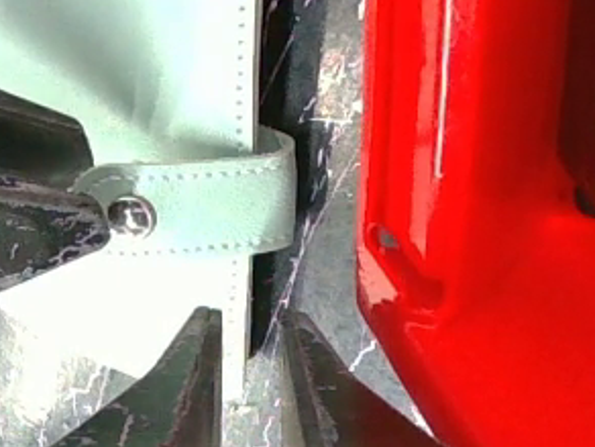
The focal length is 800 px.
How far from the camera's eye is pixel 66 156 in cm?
15.6

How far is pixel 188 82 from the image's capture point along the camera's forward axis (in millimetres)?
155

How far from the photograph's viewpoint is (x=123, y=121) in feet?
0.547

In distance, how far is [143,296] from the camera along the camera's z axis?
0.184 m

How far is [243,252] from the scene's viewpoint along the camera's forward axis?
0.536 feet

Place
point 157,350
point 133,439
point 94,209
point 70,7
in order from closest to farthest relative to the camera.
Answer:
point 133,439, point 94,209, point 70,7, point 157,350

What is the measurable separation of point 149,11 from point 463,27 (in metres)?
0.074

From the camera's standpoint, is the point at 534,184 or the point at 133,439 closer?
the point at 133,439

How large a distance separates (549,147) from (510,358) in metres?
0.039

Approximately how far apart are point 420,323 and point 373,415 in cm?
2.1

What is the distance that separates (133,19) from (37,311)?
8.6 cm

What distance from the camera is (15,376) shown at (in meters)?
0.243

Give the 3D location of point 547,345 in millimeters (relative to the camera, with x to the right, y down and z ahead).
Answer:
(33, 16, 107)

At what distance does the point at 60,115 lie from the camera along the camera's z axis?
0.501 ft

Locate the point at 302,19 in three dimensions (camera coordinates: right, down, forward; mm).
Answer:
(1, -40, 157)

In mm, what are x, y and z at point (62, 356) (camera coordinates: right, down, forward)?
(-69, 39, 229)

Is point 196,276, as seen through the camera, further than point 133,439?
Yes

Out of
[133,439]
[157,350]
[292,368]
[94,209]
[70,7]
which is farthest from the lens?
[157,350]

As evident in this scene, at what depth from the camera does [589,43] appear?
4.53 inches

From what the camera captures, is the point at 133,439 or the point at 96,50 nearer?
the point at 133,439

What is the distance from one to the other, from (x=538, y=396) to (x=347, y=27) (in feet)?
0.269

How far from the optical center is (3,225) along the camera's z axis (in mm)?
132
